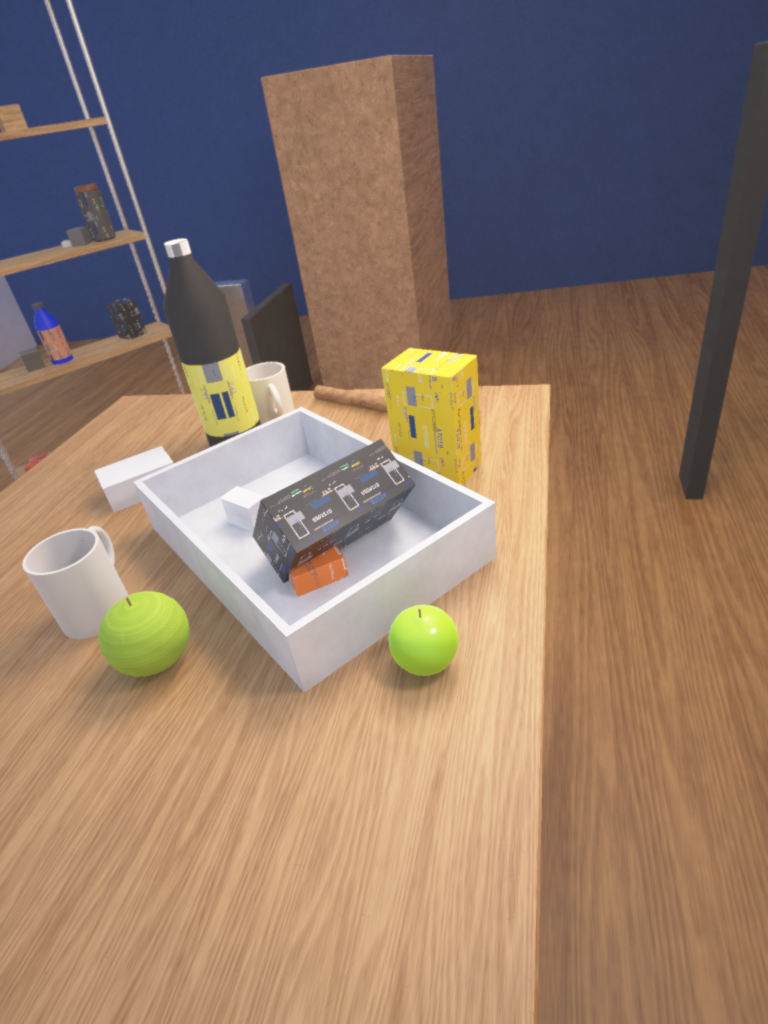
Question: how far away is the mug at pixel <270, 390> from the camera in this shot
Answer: The camera is 0.985m from the mug at pixel <270, 390>.

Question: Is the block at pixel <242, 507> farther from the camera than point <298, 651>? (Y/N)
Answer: Y

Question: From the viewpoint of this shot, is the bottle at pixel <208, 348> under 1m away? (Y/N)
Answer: Y

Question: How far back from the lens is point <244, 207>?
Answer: Its depth is about 3.800m.

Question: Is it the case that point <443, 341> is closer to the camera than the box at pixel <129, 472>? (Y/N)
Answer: N

